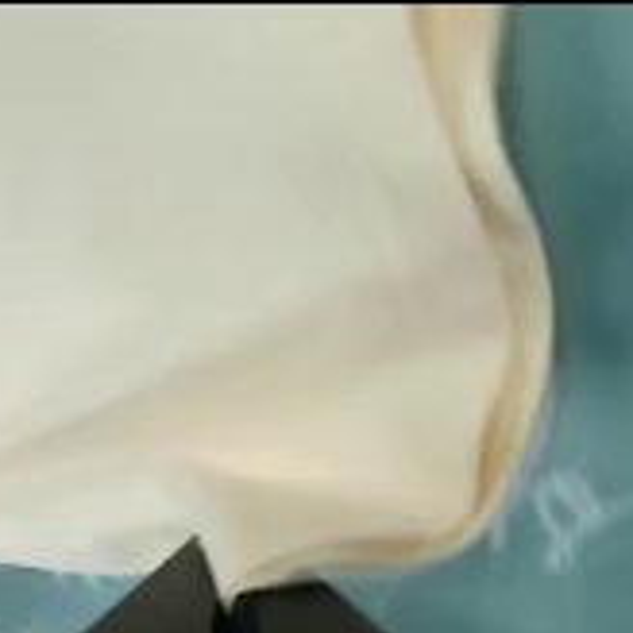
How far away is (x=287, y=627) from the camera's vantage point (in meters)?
0.138

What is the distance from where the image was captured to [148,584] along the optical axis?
15.1 centimetres

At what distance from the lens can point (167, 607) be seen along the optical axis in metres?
0.142

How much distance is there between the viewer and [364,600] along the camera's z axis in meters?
0.221
